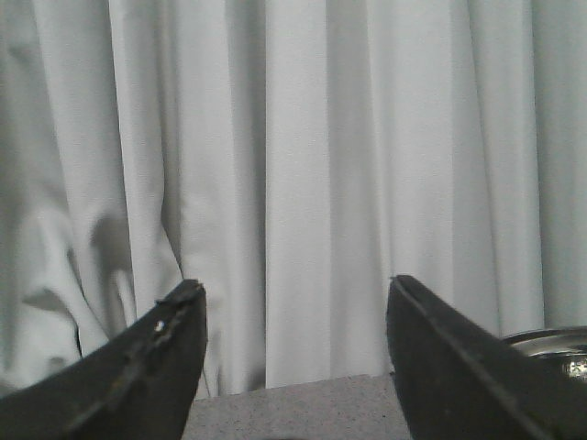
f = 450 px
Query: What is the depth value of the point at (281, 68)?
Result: 56.4 centimeters
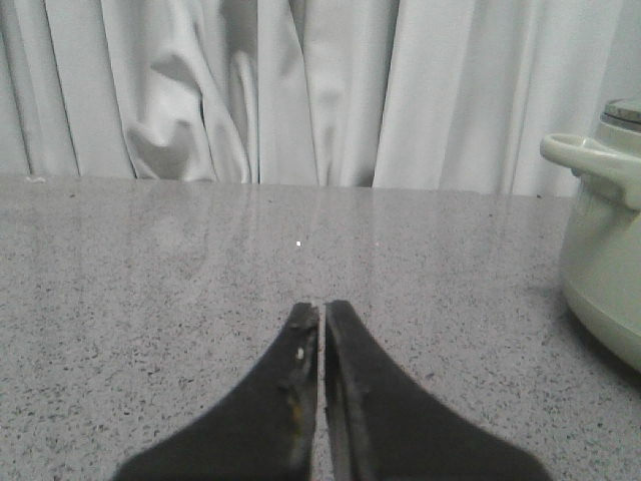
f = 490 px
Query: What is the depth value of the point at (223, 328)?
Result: 31.3 centimeters
